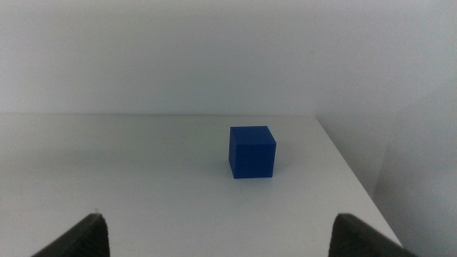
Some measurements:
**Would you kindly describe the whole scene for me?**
A single dark blue cube rests on a plain, pale surface with light walls behind it and to the right. The dark tips of what look like gripper fingers show at the bottom left and bottom right. The rest of the surface looks empty.

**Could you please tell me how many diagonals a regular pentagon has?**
A regular pentagon has five diagonals.

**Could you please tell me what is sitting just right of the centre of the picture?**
It is a dark blue cube.

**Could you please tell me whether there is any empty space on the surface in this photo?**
Yes, most of the surface is empty.

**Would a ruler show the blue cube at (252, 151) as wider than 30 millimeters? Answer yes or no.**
yes

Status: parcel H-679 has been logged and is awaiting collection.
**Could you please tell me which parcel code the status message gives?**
The parcel code is H-679.

